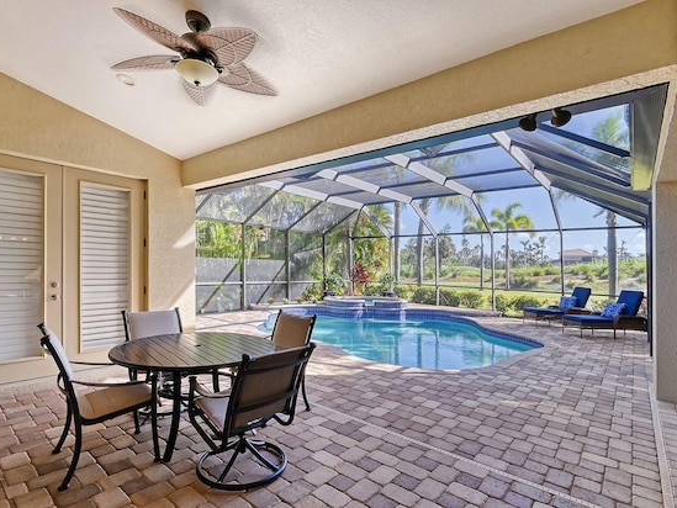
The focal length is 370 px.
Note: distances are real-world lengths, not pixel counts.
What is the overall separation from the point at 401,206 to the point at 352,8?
11.1 meters

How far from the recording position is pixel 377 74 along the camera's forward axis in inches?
126

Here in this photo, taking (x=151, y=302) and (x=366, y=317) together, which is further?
(x=366, y=317)

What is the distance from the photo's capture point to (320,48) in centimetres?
294

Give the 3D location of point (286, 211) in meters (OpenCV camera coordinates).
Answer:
(-1.74, -1.43, 12.56)

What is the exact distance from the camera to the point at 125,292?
5.28 meters

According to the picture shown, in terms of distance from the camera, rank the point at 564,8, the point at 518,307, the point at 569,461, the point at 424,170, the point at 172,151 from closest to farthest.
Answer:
1. the point at 564,8
2. the point at 569,461
3. the point at 172,151
4. the point at 424,170
5. the point at 518,307

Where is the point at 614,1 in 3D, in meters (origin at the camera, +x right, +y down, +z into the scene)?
(1.66, -1.51, 2.21)

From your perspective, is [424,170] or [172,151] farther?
[424,170]

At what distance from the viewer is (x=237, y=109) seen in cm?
408

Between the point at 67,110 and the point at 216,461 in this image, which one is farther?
the point at 67,110

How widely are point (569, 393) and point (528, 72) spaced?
3569mm

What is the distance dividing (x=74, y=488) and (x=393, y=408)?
2669mm

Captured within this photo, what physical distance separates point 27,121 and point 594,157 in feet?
24.8

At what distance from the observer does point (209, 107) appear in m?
4.16

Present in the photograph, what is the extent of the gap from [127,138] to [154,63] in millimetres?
2855

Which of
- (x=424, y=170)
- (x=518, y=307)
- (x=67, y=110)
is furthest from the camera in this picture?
(x=518, y=307)

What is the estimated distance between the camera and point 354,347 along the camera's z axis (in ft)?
26.9

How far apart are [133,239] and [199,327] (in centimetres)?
362

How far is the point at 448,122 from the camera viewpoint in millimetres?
3093

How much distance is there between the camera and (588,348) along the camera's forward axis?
6.61 metres

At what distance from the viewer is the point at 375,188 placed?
1067 cm

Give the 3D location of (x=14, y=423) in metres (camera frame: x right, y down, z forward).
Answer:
(-3.00, 1.57, 3.48)
